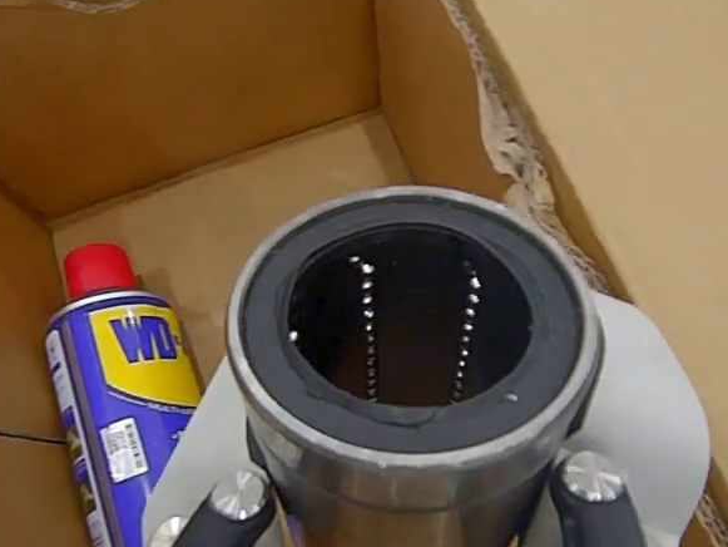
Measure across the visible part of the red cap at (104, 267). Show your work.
Real size ≈ 3.2 cm
Opposite edges: (66, 274), (130, 263)
Size in pixels = √((130 − 66)² + (274 − 263)²) = 65 px
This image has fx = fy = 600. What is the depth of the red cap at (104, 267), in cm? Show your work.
Distance from the camera = focal length × real size / size in pixels = 600 × 3.2 / 65 = 29.5 cm
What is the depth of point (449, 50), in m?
0.230
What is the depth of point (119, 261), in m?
0.311
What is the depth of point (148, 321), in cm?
28.9
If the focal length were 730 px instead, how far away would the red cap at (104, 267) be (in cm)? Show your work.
Distance from the camera = focal length × real size / size in pixels = 730 × 3.2 / 65 = 35.9 cm
